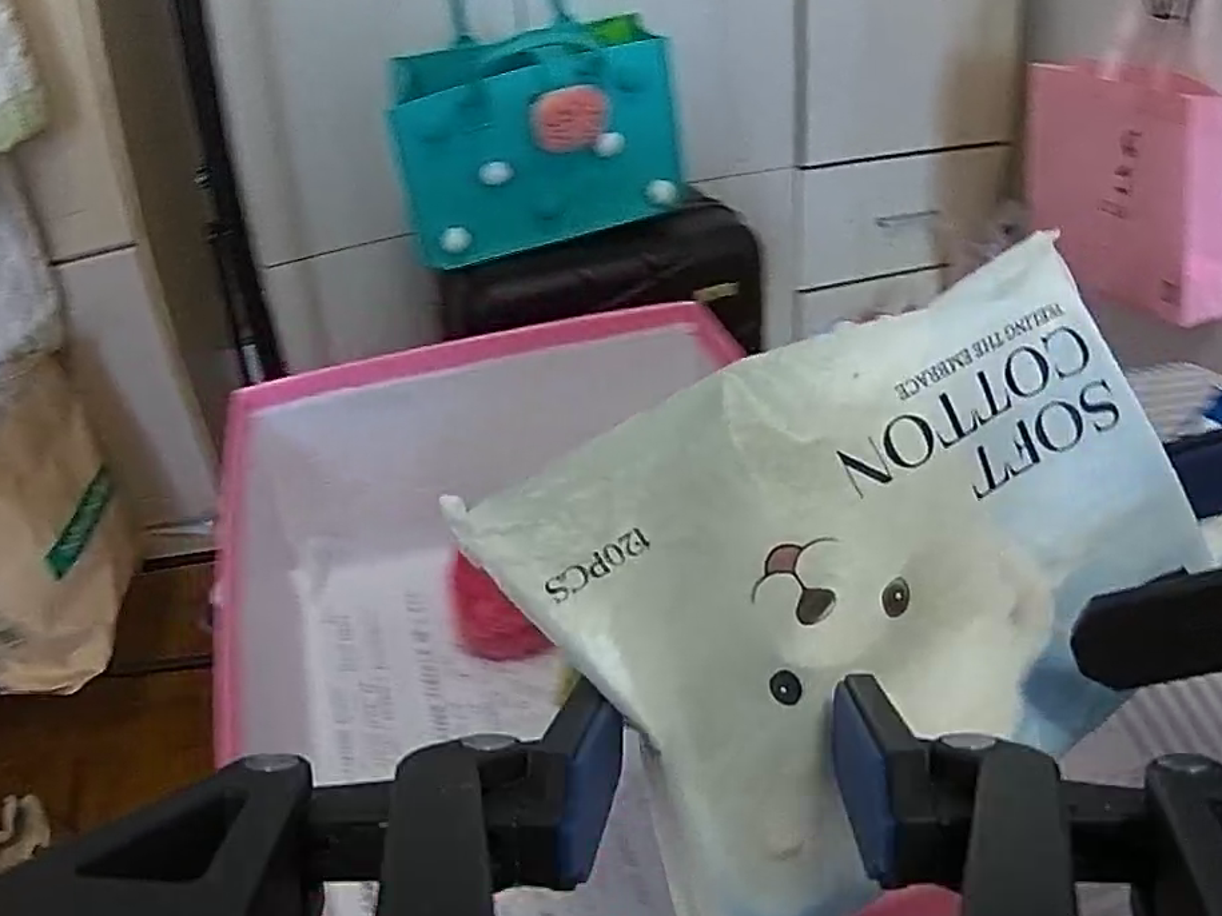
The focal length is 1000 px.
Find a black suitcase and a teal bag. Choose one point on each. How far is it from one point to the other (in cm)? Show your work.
Black suitcase: pixel (688, 254), depth ≈ 105.1 cm
Teal bag: pixel (532, 139), depth ≈ 94.3 cm
Difference across the image ≈ 18.1 cm
Depth difference = 105.1 - 94.3 = 10.8 cm
Total distance = √(difference across the image² + depth difference²) = √(18.1² + 10.8²) = 21.1 cm
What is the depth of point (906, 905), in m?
0.208
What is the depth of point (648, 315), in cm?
42.3
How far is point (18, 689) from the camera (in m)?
0.951
